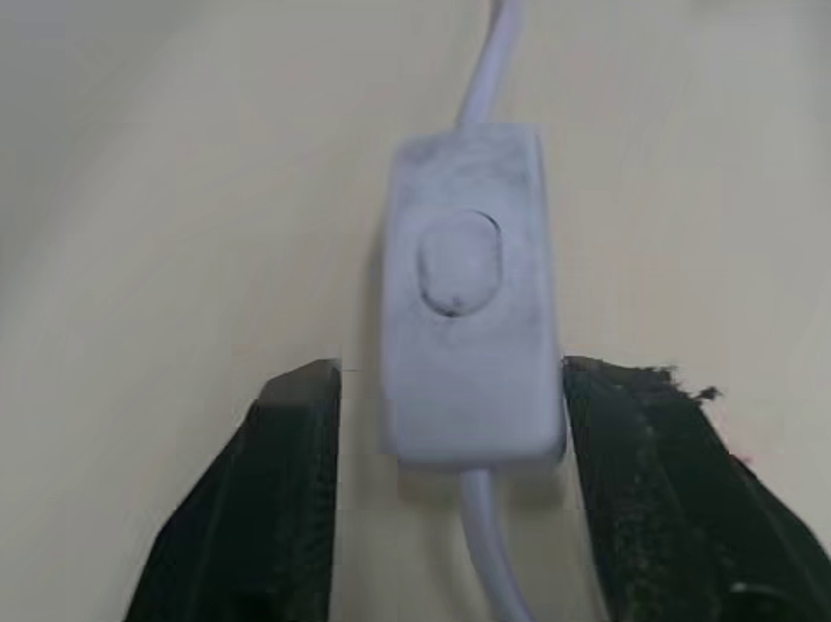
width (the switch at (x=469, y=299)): 1.2 cm
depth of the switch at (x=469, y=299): 9.7 cm
